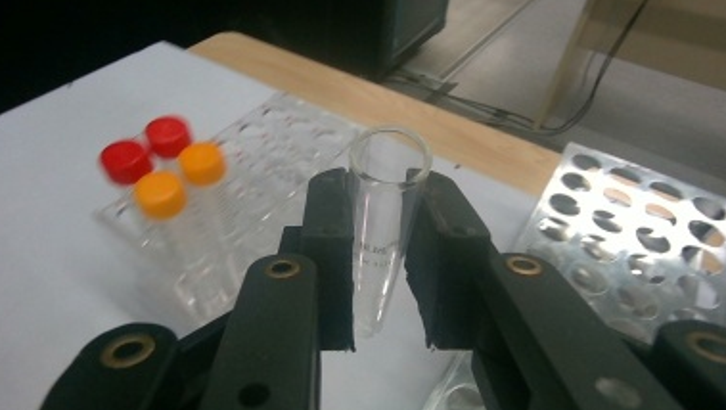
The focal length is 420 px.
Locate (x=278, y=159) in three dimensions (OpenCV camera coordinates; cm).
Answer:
(-5.5, -2.9, 27.0)

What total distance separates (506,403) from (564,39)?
2.479m

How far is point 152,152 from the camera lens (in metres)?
0.203

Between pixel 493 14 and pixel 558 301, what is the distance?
8.504 feet

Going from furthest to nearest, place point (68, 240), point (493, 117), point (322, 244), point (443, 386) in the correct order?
point (493, 117), point (68, 240), point (443, 386), point (322, 244)

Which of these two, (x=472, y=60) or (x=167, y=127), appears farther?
(x=472, y=60)

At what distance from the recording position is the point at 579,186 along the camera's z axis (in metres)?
0.262

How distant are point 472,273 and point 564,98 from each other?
1.892 m

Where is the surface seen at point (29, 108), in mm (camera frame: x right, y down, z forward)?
(-336, -98, 406)

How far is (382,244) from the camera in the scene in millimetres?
92

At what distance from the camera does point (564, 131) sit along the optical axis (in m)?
1.596

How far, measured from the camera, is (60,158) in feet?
1.179

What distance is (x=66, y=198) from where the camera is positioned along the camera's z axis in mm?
329

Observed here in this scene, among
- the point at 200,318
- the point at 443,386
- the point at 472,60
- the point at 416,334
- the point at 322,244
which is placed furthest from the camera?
the point at 472,60

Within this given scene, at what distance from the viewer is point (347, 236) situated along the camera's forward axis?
0.077 meters

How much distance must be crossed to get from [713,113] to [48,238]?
2245 mm

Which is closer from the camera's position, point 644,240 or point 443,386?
point 443,386

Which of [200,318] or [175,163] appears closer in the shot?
[175,163]

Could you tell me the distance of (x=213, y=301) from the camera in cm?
23.2

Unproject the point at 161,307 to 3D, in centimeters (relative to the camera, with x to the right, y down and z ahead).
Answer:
(-13.3, 6.8, 26.9)

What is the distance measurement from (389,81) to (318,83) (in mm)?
1346

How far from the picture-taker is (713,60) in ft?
3.776

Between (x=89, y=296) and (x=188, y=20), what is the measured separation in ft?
3.888
